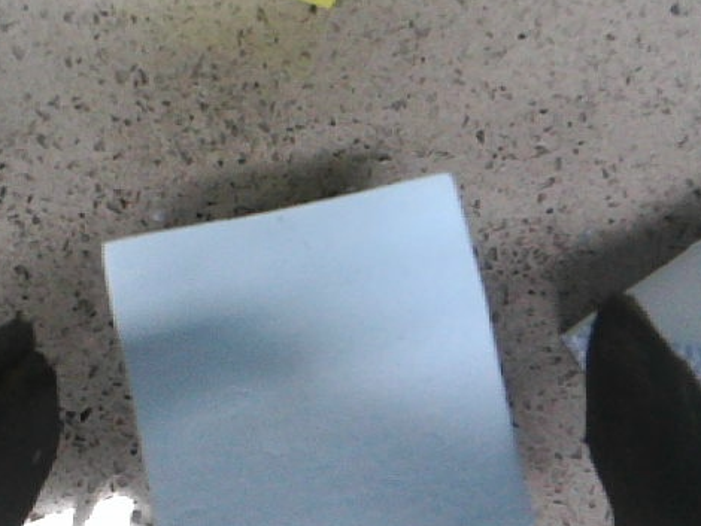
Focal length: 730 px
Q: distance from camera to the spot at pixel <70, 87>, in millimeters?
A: About 169 millimeters
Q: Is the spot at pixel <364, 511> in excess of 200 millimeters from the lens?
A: No
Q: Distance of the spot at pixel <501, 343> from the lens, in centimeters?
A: About 18.3 centimeters
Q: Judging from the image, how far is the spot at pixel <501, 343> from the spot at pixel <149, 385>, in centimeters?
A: About 10.0 centimeters
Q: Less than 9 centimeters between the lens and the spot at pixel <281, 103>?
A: No
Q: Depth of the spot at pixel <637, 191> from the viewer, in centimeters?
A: About 19.3 centimeters
